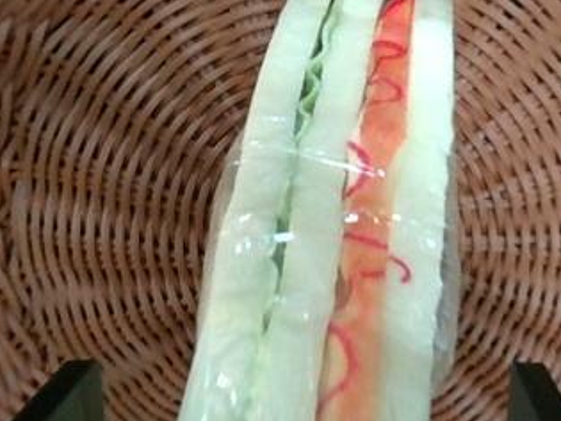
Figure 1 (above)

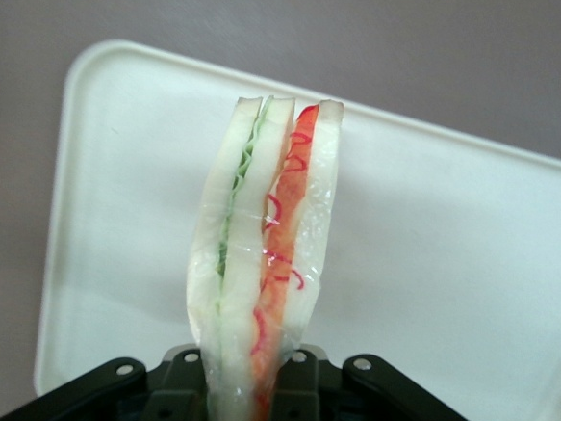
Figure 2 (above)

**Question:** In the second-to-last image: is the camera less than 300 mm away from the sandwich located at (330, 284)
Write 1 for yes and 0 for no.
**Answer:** 1

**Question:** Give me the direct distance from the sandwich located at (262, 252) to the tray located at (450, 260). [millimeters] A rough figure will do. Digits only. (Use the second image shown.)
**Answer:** 176

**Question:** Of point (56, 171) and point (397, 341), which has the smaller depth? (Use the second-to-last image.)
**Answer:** point (397, 341)

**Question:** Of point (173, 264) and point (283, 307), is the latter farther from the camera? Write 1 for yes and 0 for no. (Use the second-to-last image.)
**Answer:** 0

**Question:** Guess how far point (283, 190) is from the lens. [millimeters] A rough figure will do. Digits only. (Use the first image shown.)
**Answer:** 158

